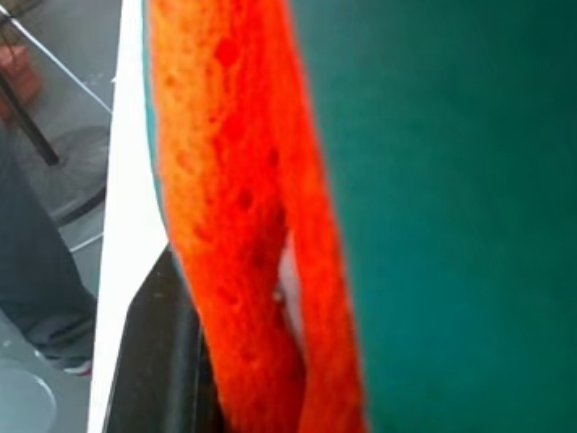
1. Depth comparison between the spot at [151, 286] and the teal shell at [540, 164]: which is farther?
The spot at [151, 286].
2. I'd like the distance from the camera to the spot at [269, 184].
Approx. 5.7 cm.
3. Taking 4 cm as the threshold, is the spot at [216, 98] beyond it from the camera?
Yes.
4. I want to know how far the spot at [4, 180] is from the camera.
Approx. 76.6 cm.
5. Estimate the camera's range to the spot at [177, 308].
Approx. 6.7 cm.
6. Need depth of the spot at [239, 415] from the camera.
Approx. 6.4 cm.
